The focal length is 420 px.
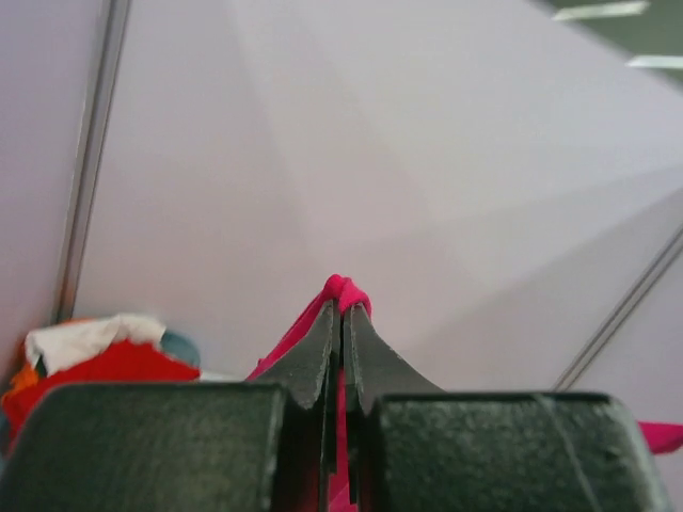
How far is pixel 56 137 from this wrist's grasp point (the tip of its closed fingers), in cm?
62.5

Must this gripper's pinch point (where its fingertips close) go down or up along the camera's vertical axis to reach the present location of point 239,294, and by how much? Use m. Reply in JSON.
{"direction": "down", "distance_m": 0.059}

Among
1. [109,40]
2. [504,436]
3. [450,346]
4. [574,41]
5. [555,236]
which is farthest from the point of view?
[450,346]

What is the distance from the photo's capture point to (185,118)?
2.304ft

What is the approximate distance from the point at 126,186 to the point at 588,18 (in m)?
0.868

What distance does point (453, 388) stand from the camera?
108.8cm

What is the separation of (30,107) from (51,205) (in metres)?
0.194

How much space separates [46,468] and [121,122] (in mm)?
789

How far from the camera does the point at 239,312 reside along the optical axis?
0.891 metres

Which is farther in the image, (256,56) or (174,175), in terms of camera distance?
(174,175)

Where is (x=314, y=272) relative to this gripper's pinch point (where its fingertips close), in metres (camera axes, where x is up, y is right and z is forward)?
(-0.013, -0.068, 0.722)

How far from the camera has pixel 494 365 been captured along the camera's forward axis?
1.067m

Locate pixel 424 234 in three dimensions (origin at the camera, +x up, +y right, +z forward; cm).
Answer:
(4.8, 15.8, 86.6)

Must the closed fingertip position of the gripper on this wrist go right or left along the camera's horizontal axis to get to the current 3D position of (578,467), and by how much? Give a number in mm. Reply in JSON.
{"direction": "right", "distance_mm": 18}

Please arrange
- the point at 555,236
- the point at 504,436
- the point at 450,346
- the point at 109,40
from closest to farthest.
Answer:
1. the point at 504,436
2. the point at 109,40
3. the point at 555,236
4. the point at 450,346

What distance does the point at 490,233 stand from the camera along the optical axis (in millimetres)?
887

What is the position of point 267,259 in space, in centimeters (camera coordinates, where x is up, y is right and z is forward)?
(-0.4, -16.2, 84.3)

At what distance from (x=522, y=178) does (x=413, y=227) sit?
0.785 feet

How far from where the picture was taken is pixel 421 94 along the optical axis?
2.420 feet

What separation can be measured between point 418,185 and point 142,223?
20.80 inches

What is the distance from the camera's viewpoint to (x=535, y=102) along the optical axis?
2.535 ft

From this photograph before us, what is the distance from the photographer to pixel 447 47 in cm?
70.9

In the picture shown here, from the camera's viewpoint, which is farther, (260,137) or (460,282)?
(460,282)

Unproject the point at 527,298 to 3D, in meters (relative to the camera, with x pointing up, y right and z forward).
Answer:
(-0.096, 0.424, 0.981)

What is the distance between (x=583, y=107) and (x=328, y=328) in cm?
87.0

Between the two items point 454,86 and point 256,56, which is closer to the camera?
point 256,56

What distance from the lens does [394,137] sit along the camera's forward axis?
30.14 inches
